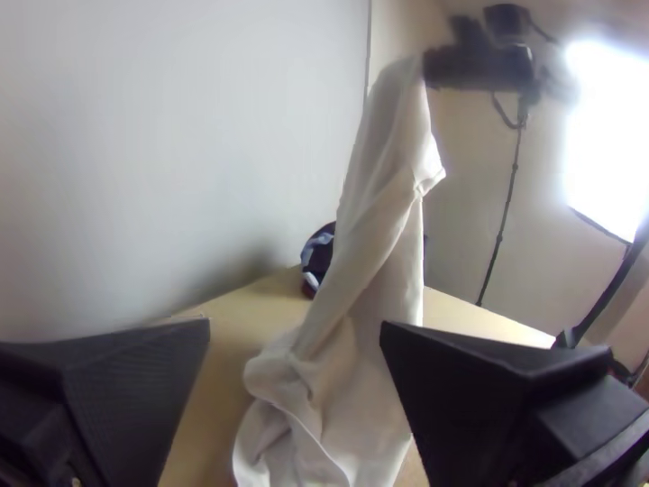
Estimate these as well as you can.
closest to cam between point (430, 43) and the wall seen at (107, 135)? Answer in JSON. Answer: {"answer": "wall seen at (107, 135)"}
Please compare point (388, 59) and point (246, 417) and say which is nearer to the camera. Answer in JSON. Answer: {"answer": "point (246, 417)"}
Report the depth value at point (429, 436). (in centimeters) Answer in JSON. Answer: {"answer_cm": 7.4}
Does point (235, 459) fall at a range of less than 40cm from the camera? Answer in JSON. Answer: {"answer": true}
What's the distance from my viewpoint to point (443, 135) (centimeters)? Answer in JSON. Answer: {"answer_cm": 182.1}
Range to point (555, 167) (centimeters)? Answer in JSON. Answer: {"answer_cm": 144.9}
